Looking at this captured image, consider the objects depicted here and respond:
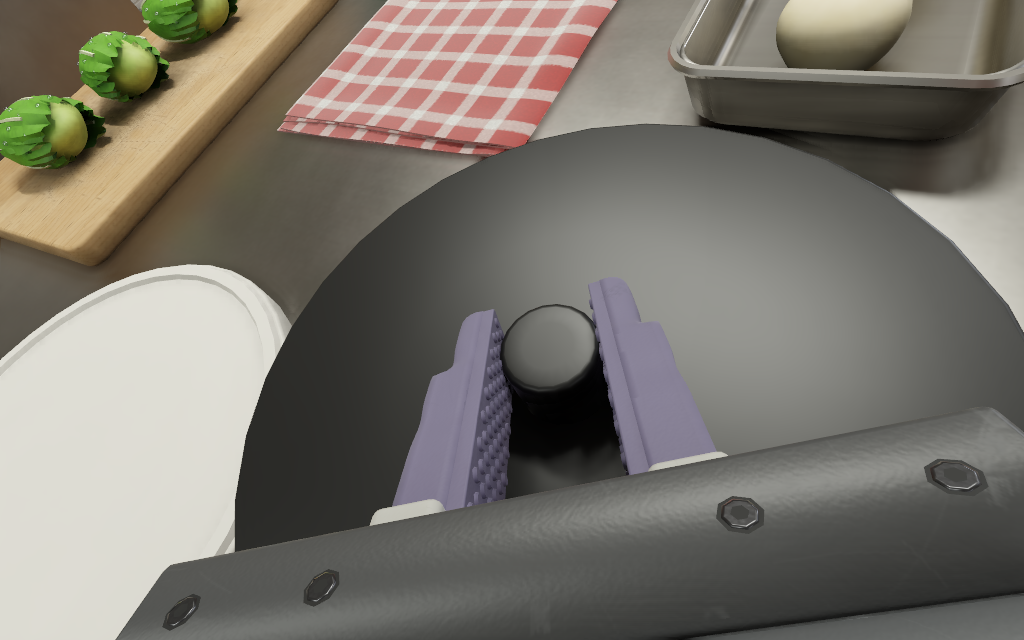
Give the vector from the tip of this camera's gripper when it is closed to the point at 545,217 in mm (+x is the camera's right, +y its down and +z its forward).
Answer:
(1, -40, 39)

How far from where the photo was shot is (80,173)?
442mm

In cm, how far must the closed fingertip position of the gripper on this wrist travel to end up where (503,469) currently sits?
5.1

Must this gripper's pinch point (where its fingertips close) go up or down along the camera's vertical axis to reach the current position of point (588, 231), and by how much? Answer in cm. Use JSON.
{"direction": "up", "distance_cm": 3.3}

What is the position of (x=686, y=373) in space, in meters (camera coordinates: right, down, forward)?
(0.049, 0.015, 0.144)

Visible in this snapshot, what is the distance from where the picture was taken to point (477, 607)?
0.180ft

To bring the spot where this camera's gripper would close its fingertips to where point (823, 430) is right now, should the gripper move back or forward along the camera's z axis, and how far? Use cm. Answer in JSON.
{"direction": "back", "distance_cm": 2.6}

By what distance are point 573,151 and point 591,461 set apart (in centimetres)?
12.6

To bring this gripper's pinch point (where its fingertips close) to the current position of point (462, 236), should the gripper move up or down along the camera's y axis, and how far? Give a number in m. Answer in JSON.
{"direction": "up", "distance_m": 0.034}

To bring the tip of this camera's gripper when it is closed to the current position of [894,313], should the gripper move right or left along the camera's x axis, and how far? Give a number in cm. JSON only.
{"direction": "right", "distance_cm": 9.0}

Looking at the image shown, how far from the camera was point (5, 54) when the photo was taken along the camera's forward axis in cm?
131.8

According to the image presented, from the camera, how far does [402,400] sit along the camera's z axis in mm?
167

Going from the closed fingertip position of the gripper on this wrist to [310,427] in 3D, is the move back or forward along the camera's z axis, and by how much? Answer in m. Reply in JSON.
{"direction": "forward", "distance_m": 0.020}

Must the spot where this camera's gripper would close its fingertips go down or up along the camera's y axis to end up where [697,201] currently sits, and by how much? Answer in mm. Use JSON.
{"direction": "up", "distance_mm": 42}

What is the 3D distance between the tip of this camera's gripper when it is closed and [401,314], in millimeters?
62

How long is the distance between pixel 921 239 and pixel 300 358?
7.99 inches

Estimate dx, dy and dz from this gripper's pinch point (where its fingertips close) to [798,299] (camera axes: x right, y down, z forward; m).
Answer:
(0.070, -0.007, -0.007)

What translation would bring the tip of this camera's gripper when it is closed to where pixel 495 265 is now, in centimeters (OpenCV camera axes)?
(-1.7, -2.1, 3.4)

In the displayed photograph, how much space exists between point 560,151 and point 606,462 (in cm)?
12.9

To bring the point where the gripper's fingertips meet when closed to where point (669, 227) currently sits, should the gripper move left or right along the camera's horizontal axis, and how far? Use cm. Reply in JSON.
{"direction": "right", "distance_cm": 4.2}
